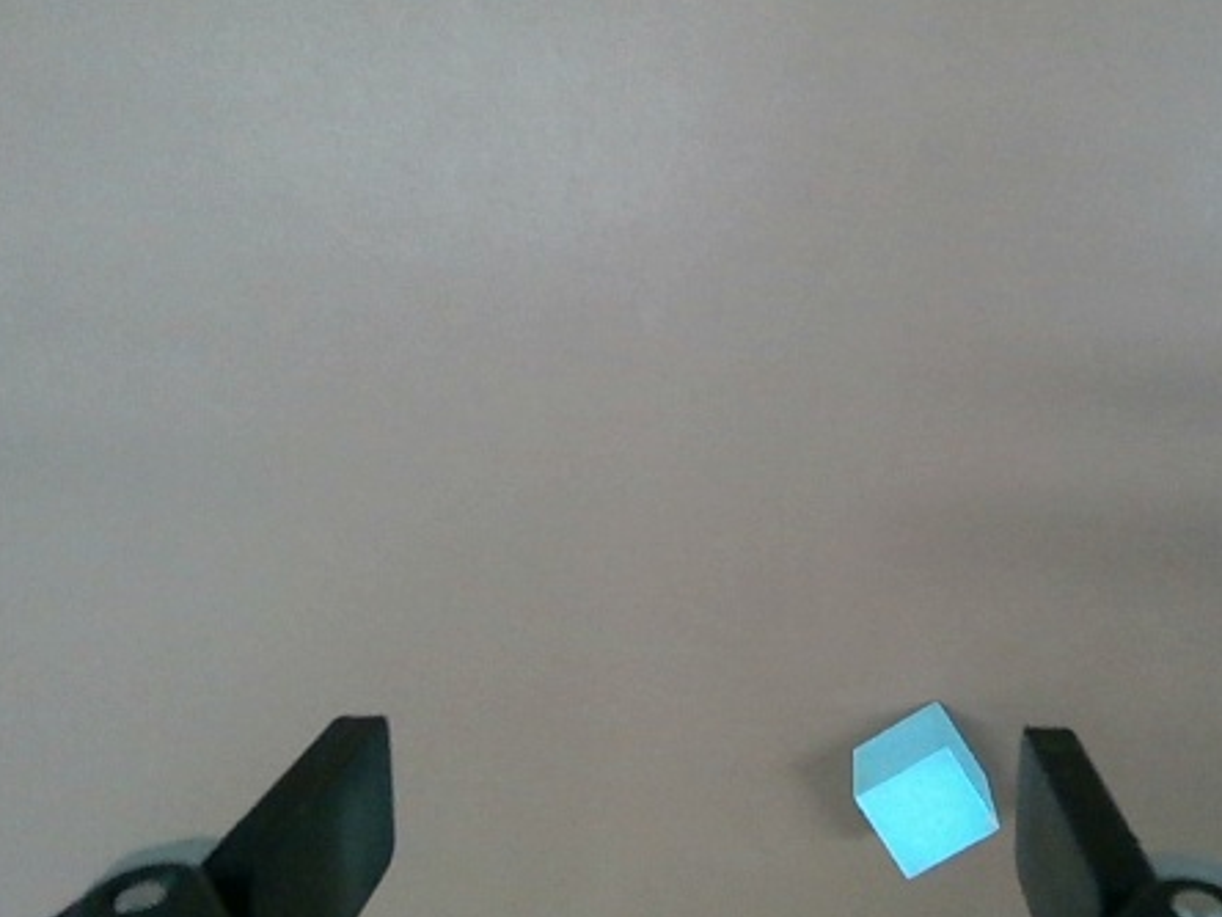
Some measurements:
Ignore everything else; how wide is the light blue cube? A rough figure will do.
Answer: Around 0.07 meters
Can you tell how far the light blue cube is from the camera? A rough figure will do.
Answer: Around 0.60 meters
